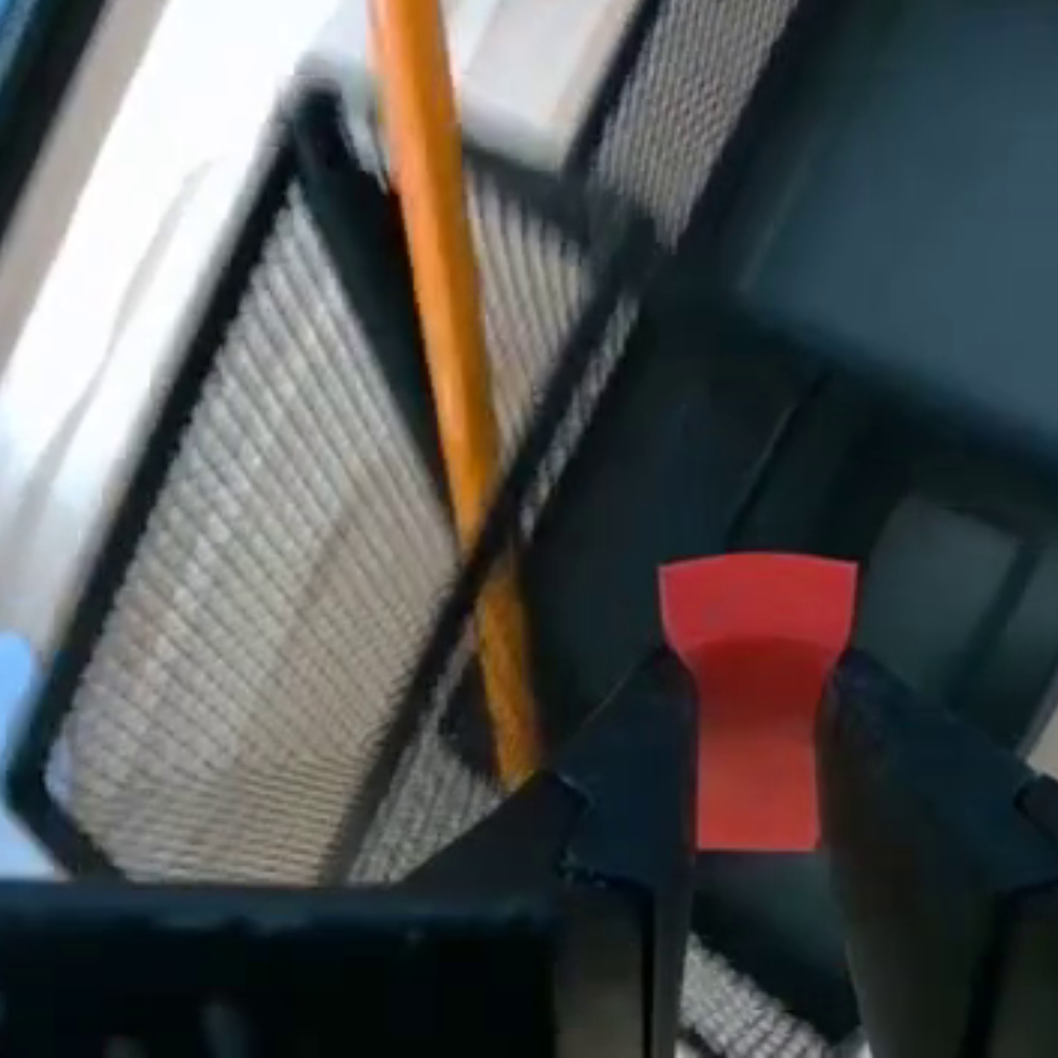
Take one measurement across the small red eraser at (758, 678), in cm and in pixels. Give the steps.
Actual size ~ 3.2 cm
Opposite edges: (758, 552), (758, 852)
Size in the image = 852 - 552 = 300 px
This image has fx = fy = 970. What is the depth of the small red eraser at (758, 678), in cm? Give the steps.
Depth = focal length * actual size / size in the image = 970 * 3.2 / 300 = 10.3 cm
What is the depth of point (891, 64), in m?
0.19
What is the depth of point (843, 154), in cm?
19.0
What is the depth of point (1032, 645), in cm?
16.4
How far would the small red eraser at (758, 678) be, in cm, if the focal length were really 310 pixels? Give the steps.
Depth = focal length * actual size / size in the image = 310 * 3.2 / 300 = 3.3 cm
